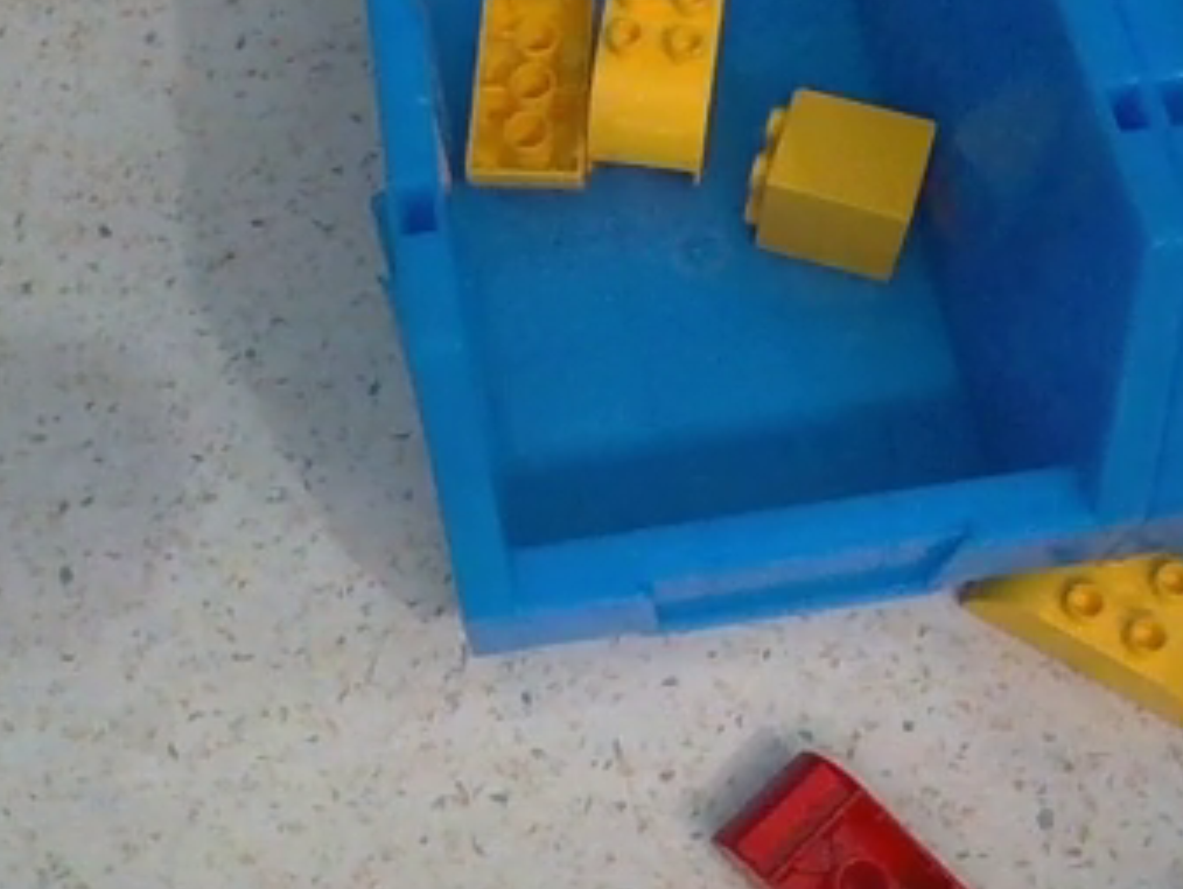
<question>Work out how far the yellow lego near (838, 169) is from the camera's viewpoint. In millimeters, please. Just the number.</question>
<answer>356</answer>
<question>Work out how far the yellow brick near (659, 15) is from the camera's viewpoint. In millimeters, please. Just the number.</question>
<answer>364</answer>
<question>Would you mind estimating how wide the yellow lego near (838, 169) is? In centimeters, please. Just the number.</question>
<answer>4.2</answer>
